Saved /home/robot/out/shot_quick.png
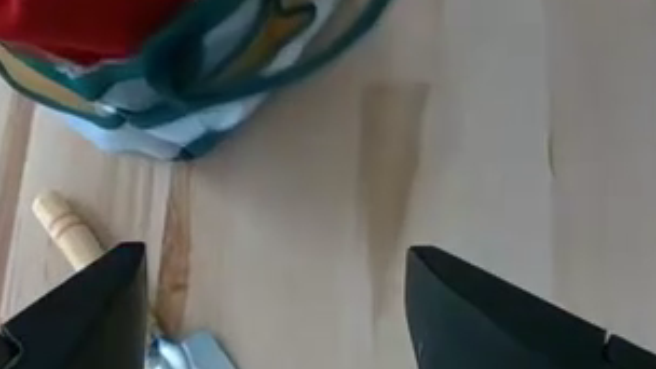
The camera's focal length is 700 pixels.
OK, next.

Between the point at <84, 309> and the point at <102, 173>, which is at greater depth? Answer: That would be the point at <102, 173>.
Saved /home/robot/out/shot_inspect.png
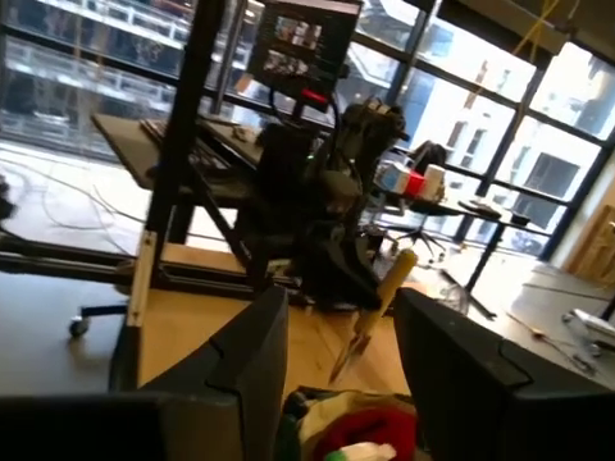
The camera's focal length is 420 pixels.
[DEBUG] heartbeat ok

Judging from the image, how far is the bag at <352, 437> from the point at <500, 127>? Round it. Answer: Roughly 470 centimeters in a straight line.
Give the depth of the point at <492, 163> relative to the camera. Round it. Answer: I'd estimate 457 centimeters.
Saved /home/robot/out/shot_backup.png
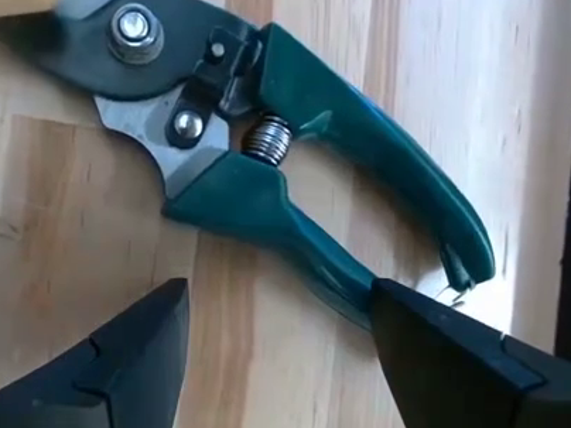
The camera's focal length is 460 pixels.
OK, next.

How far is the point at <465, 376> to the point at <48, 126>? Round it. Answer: Roughly 9 centimeters.
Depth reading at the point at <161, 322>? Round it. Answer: 8 centimeters from the camera.
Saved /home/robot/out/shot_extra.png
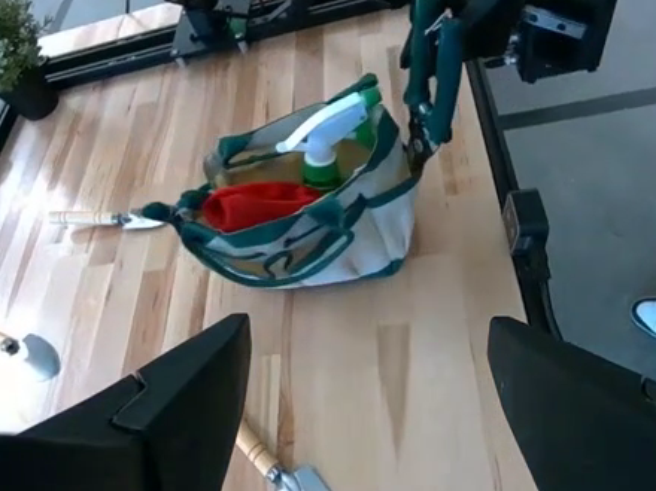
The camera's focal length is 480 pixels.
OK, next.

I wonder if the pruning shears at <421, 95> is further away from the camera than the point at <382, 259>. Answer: Nope.
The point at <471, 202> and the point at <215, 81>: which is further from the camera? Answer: The point at <215, 81>, by depth.
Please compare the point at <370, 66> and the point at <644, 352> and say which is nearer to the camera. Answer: The point at <370, 66> is closer to the camera.
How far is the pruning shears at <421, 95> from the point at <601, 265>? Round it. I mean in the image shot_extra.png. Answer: About 118 centimeters.
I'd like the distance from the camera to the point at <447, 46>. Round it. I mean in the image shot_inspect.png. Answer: Roughly 392 centimeters.
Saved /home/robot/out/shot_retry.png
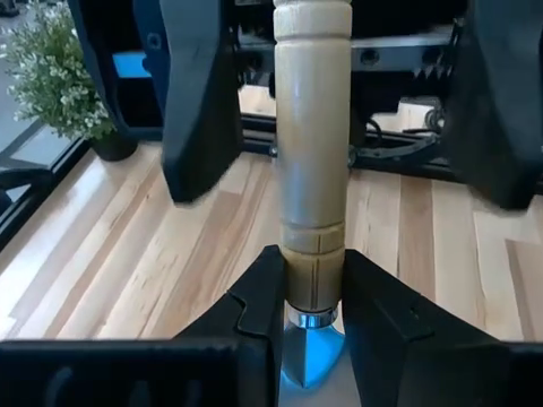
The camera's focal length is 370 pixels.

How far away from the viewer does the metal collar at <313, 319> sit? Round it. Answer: The camera is 10 centimeters from the metal collar at <313, 319>.
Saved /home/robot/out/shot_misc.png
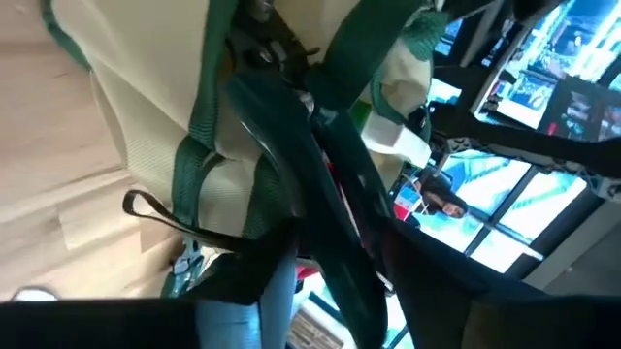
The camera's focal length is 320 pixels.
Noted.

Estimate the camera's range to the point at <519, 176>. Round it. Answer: Approximately 312 centimeters.
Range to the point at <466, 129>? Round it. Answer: The depth is 52 centimeters.
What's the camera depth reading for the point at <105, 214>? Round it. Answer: Around 22 centimeters.
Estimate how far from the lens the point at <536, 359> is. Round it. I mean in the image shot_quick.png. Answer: Estimated at 7 centimeters.
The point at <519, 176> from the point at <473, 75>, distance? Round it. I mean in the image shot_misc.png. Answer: About 274 centimeters, straight-line.
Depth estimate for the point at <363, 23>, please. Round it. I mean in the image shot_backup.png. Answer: It's about 13 centimeters away.
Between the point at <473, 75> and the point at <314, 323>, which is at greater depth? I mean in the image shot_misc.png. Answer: The point at <314, 323> is deeper.
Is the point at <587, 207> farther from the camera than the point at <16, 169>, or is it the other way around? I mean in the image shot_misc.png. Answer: The point at <587, 207> is the farther one.
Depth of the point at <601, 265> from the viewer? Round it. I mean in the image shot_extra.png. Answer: 129 centimeters, roughly.
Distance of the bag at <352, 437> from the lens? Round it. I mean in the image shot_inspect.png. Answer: I'd estimate 39 centimeters.
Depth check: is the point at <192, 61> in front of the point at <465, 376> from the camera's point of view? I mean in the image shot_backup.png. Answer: Nope.
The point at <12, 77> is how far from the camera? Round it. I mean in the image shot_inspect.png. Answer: I'd say 304 centimeters.
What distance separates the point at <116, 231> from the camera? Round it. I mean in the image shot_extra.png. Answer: Somewhere near 61 centimeters.
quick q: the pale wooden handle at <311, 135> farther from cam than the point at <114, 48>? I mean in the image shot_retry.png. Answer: Nope.
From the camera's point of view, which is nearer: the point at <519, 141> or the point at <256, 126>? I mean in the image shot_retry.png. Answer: The point at <519, 141> is nearer.
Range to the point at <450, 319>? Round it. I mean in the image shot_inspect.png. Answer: Close to 8 centimeters.
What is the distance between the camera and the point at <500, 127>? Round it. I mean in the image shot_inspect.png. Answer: I'd estimate 443 centimeters.
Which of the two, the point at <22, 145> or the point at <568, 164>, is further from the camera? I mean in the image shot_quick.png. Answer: The more distant is the point at <22, 145>.
